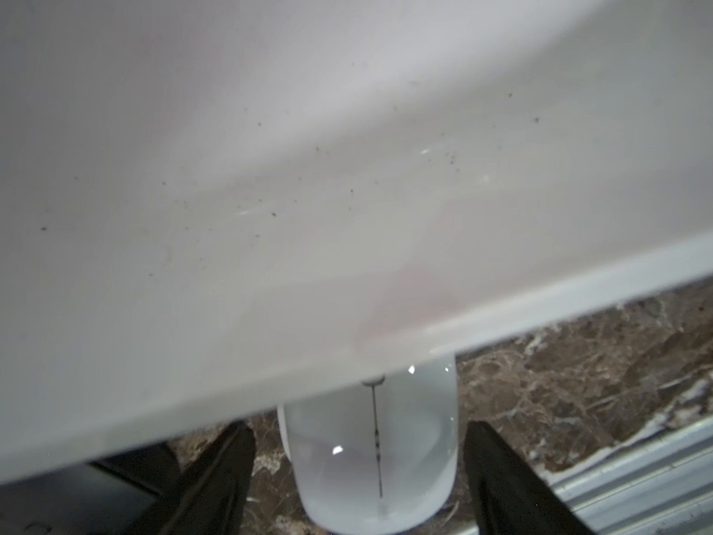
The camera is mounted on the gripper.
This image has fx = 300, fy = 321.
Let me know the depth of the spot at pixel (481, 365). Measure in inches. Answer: 4.7
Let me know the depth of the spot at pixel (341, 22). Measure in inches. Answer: 3.1
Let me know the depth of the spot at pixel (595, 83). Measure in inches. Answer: 3.4
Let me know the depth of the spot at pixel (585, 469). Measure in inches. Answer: 5.5
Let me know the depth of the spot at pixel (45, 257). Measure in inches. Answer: 4.0
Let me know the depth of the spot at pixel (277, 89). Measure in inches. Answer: 3.3
